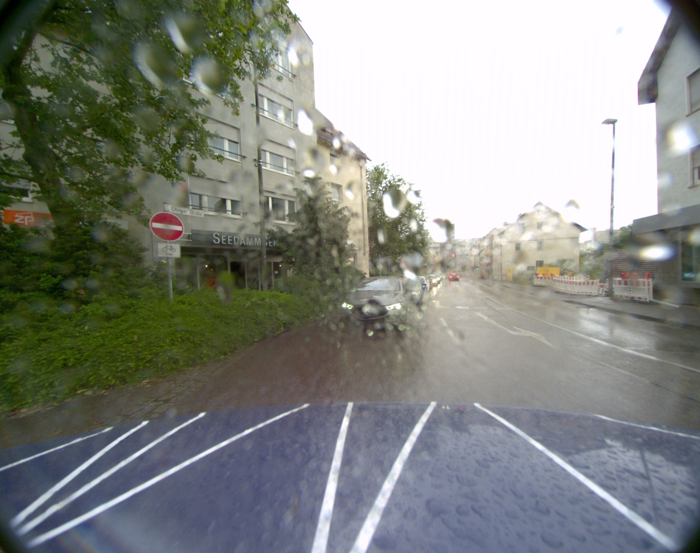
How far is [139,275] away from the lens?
5.43 m

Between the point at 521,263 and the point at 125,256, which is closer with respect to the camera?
the point at 125,256

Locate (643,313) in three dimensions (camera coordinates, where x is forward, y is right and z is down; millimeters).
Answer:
(9190, 10931, 1272)

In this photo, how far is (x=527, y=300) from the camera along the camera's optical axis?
37.2 m

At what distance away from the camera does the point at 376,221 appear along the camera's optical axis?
85.8 feet

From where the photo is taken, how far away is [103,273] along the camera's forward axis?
15.7 feet

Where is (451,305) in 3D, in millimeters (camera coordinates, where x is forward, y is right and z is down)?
(12863, 5220, 1383)

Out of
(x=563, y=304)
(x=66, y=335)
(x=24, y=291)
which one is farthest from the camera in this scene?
(x=563, y=304)

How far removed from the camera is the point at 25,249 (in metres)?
4.31

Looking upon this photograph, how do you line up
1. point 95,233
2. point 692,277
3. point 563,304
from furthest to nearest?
1. point 563,304
2. point 692,277
3. point 95,233

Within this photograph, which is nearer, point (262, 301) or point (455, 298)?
point (262, 301)

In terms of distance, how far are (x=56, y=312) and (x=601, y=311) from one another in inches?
658

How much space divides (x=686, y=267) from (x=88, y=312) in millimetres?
18434

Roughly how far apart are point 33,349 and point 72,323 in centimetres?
56

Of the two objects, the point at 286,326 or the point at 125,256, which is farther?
the point at 286,326

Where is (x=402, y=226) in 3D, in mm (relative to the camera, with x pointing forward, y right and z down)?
(33888, 7040, -7224)

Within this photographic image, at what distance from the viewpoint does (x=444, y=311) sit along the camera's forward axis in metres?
11.0

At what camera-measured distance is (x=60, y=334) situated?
12.6 ft

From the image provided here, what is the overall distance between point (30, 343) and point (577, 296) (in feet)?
79.2

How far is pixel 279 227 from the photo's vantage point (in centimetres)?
1269

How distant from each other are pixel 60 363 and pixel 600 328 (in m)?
12.3

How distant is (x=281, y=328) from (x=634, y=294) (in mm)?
15560

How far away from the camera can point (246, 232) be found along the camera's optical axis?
37.8ft
